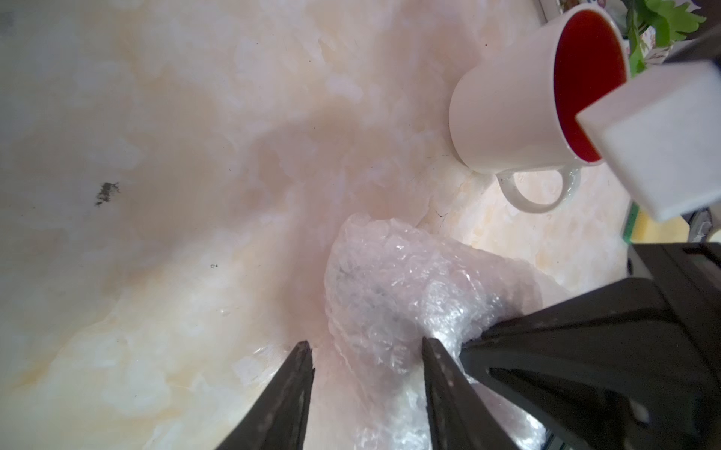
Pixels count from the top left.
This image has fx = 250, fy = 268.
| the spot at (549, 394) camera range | 11 cm |
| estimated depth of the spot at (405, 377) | 11 cm |
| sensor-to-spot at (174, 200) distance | 13 cm |
